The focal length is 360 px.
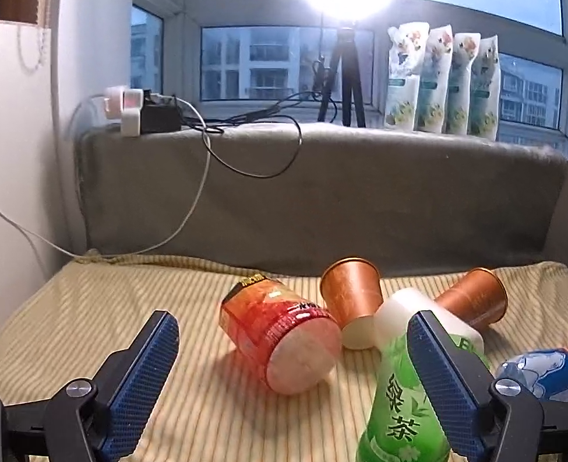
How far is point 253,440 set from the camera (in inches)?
9.77

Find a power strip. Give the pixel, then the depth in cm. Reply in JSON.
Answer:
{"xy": [131, 109], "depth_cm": 48.5}

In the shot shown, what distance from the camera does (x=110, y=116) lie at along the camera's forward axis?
18.98 inches

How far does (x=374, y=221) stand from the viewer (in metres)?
0.52

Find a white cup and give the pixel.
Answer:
(406, 311)

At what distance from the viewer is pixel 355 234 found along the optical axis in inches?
20.86

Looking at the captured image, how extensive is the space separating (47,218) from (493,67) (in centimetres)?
87.5

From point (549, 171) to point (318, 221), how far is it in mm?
414

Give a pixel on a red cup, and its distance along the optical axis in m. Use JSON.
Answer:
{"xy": [277, 333], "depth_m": 0.269}

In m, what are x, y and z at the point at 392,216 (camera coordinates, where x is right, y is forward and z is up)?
(0.162, 0.521, 0.022)

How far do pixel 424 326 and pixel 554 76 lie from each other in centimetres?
163.4

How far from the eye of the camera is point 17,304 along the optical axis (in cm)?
41.5

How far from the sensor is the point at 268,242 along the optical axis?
0.53 meters

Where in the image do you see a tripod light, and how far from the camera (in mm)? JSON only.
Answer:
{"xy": [344, 77], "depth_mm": 572}

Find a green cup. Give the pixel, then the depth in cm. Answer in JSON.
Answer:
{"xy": [408, 415], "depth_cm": 16.3}

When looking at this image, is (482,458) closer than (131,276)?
Yes

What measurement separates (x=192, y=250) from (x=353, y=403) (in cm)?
34.4

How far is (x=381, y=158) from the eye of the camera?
0.49 meters

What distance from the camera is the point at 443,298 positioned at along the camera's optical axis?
0.35 m

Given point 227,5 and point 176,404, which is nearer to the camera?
point 176,404

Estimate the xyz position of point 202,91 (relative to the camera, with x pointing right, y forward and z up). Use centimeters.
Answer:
(-29.9, 121.5, 50.3)

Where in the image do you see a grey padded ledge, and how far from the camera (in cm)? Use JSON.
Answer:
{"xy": [330, 182], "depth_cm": 50.5}

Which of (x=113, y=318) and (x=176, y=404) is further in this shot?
(x=113, y=318)
